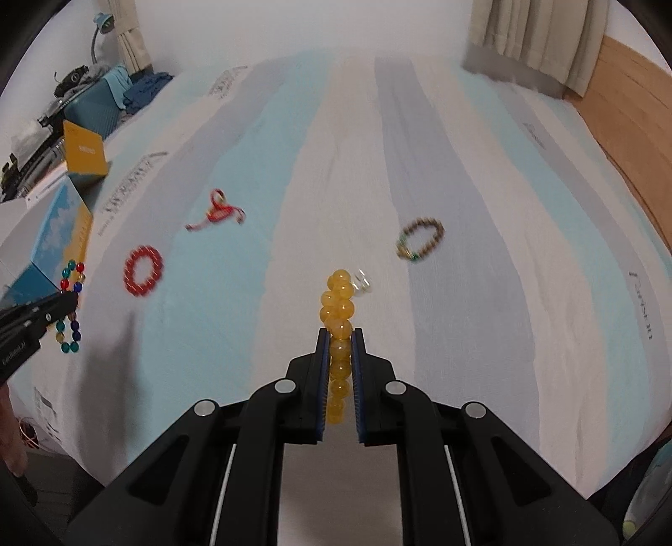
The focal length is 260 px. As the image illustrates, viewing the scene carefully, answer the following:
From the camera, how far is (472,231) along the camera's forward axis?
30.8 cm

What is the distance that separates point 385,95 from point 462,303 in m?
0.602

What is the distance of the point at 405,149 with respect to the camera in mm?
420

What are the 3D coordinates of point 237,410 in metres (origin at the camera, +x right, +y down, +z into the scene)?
(-0.032, 0.042, 0.066)

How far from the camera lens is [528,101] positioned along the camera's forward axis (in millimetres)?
659

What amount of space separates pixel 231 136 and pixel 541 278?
61.0 centimetres

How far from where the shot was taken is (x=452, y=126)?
49.4 centimetres

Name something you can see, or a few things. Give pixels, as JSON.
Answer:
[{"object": "yellow bead bracelet", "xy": [338, 298]}]

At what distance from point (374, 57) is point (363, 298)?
995 millimetres

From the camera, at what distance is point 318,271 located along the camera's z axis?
0.888ft

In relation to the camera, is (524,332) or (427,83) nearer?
(524,332)

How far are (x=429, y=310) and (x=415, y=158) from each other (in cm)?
28.4

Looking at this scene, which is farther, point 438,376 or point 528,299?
point 528,299

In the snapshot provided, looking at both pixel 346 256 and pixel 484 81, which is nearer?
pixel 346 256

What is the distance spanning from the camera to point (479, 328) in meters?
0.237

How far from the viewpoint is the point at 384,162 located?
0.392 meters

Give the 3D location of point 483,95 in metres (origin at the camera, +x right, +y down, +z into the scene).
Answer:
(0.482, -0.614, 0.636)

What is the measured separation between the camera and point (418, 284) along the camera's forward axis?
26.3 centimetres
